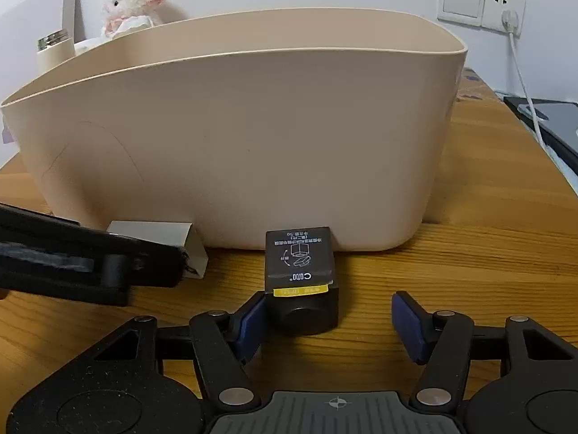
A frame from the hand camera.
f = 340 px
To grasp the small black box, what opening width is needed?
2.8 cm
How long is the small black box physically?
5.2 cm
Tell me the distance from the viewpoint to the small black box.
13.1 cm
